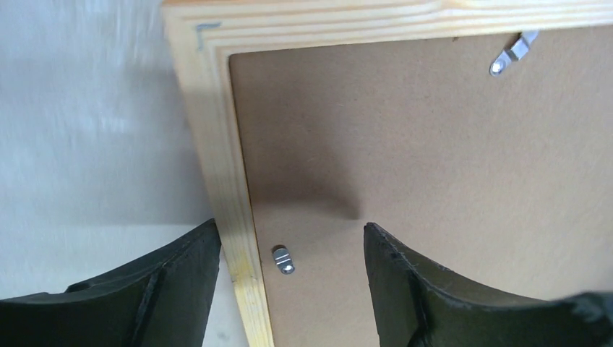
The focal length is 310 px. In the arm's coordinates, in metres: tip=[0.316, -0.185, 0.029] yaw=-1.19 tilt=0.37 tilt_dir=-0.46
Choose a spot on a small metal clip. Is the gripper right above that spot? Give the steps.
Small metal clip: at (512, 54)
Where the gripper would land: (293, 224)
Offset right in the image ≈ 0.092 m
Offset up in the image ≈ 0.075 m
Image right, in the arm's axes = (cos(yaw), sin(yaw)) = (cos(-1.19), sin(-1.19)) = (0.372, -0.928)
Image up, in the arm's axes = (-sin(yaw), cos(yaw)) = (0.928, 0.372)
Move = offset right * image right + offset up * image up = 0.092 * (0.372, -0.928) + 0.075 * (0.928, 0.372) = (0.104, -0.057) m
New position = tip + move = (0.316, -0.185) + (0.104, -0.057) = (0.420, -0.242) m
Length of the move = sqrt(0.104^2 + (-0.057)^2) = 0.119 m
Lined up (within 0.02 m)? 0.119 >= 0.02, so no
